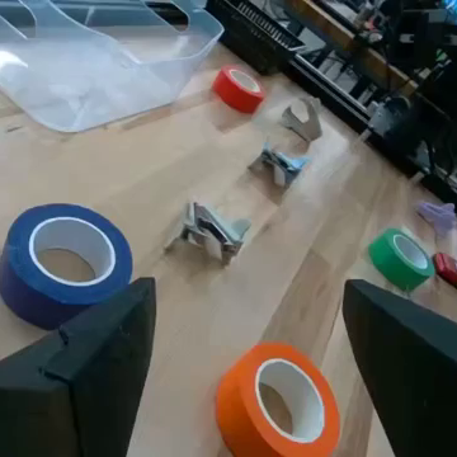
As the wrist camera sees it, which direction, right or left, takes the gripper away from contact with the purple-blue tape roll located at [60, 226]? right
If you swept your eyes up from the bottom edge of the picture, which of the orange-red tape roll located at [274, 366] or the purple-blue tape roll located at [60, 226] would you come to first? the orange-red tape roll
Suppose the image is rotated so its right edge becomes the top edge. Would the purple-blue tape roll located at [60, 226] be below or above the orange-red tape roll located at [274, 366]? below
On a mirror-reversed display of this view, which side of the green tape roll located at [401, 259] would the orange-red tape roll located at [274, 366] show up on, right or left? right
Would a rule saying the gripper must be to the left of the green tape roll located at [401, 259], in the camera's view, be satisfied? yes
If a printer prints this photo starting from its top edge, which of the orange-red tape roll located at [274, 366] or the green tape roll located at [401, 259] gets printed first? the green tape roll
